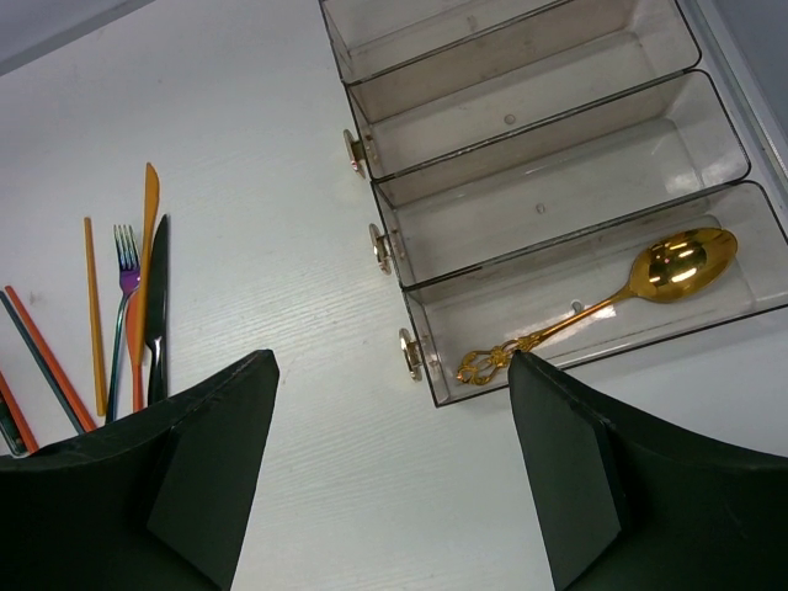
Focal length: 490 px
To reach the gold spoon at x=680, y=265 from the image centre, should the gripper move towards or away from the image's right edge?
towards

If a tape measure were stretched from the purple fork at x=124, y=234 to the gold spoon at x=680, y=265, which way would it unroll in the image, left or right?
right

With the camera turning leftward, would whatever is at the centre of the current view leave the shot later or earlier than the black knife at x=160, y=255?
earlier

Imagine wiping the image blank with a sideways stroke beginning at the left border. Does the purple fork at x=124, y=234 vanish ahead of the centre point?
yes

